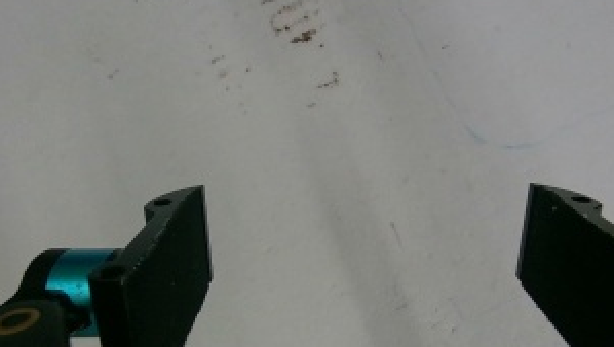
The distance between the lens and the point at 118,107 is 272 millimeters.
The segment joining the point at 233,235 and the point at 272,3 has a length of 145 millimeters.
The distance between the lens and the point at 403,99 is 264 millimeters.
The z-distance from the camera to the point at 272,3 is 280 millimeters.
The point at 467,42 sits 269 millimeters from the camera.
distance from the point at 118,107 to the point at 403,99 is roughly 171 millimeters
